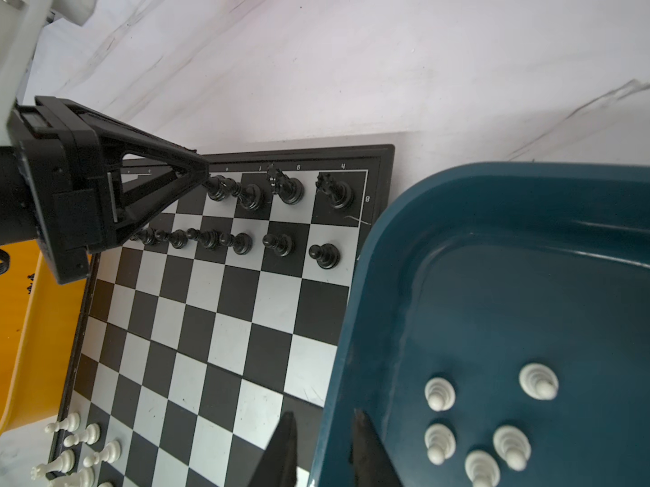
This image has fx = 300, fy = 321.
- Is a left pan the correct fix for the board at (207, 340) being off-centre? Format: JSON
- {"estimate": "yes"}
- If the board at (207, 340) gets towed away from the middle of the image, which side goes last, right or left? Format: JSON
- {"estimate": "right"}
